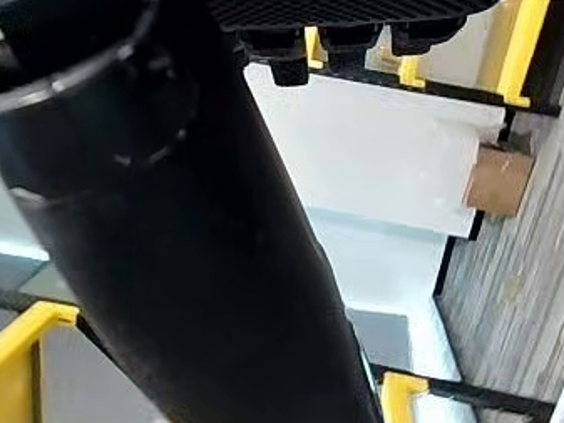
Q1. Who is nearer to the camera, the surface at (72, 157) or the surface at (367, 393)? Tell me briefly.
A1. The surface at (72, 157) sits closer.

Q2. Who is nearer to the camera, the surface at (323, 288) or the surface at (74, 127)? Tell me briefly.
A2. The surface at (74, 127) sits closer.

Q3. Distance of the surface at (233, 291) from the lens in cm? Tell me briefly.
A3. Close to 6.2 centimetres.

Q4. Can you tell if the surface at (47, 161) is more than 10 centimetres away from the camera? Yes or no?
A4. no

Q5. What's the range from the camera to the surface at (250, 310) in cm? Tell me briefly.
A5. Roughly 6.3 centimetres from the viewpoint.

